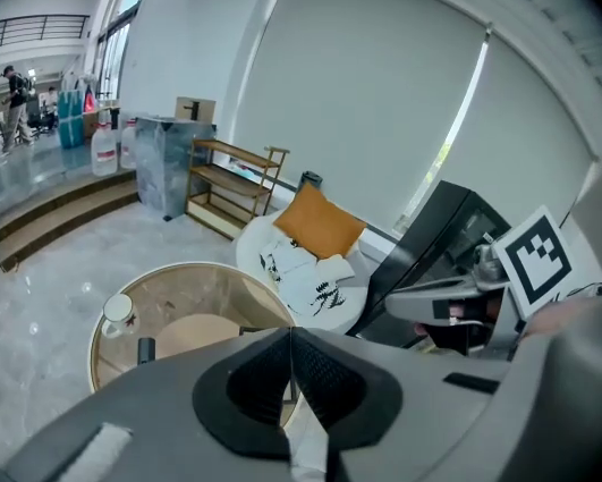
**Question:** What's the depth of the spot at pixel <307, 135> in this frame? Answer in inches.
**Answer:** About 51.2 inches.

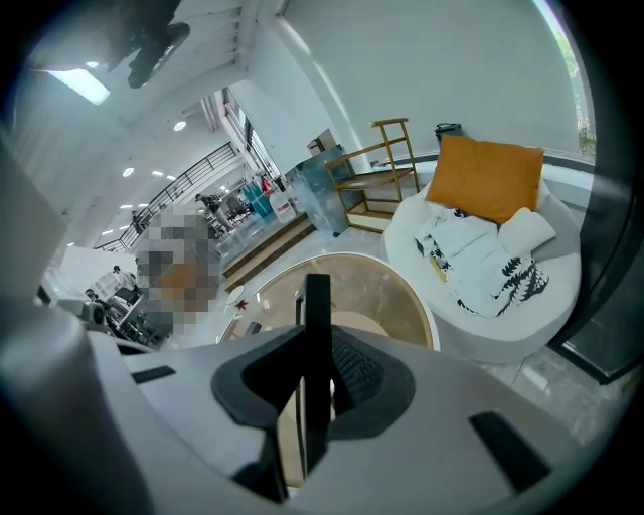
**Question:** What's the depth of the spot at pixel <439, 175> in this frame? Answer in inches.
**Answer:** About 24.7 inches.

